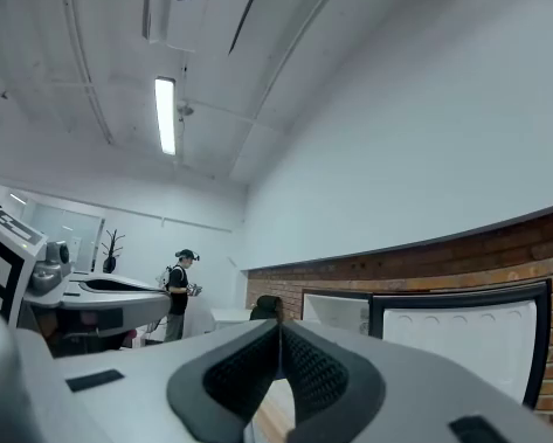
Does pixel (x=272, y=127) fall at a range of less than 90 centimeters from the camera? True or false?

False.

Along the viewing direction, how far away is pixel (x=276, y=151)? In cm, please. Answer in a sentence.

I'd say 248 centimeters.

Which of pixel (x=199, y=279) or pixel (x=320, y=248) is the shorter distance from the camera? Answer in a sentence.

Pretty sure it's pixel (x=320, y=248).

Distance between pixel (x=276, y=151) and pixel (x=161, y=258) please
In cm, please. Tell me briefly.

Somewhere around 249 centimeters.

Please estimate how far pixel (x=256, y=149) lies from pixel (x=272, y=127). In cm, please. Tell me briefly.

Around 60 centimeters.

